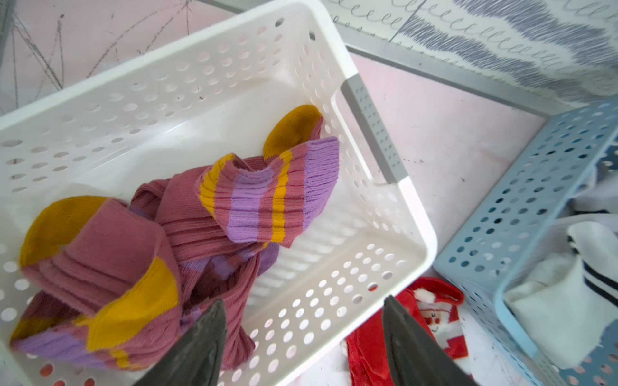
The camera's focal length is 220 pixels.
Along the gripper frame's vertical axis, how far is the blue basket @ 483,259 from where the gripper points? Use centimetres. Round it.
Down 6 centimetres
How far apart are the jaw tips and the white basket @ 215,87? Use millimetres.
Roughly 176 millimetres
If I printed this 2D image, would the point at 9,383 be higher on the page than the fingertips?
No
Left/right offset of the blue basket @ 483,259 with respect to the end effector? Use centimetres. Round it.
Right 17 centimetres
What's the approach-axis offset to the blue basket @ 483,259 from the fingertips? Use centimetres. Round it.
Roughly 9 centimetres
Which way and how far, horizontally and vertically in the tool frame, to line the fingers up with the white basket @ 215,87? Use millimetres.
Left 76 millimetres, up 76 millimetres
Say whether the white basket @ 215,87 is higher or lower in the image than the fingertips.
Higher
